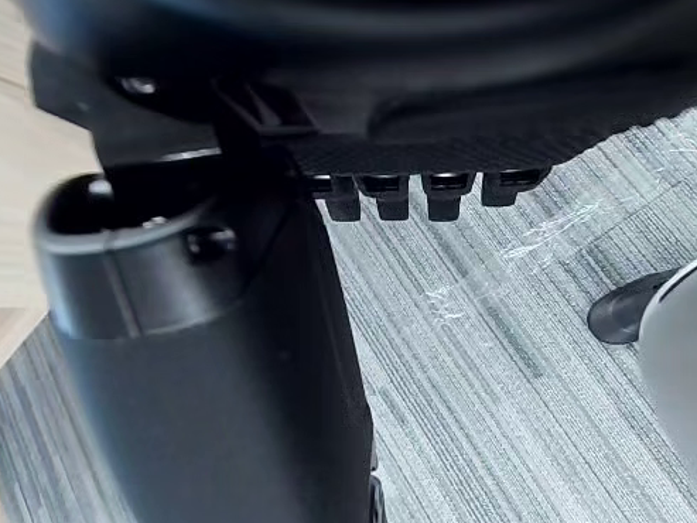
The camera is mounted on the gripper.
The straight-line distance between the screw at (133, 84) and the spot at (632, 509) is 26.8in.
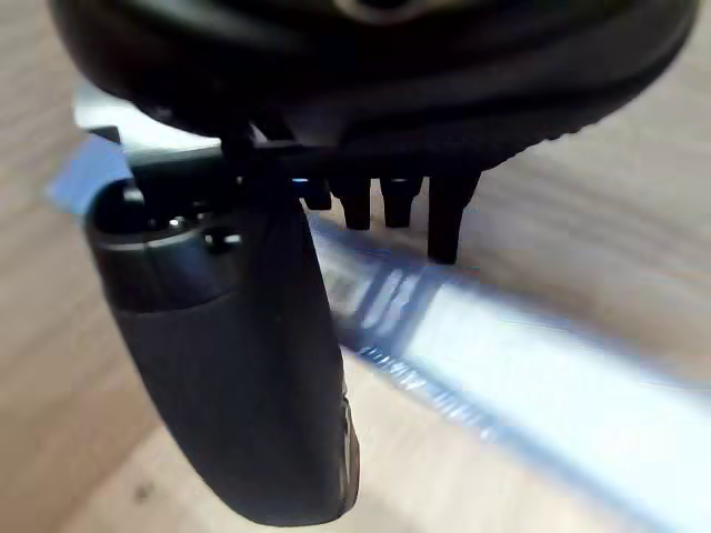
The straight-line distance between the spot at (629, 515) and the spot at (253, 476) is 4.2in.
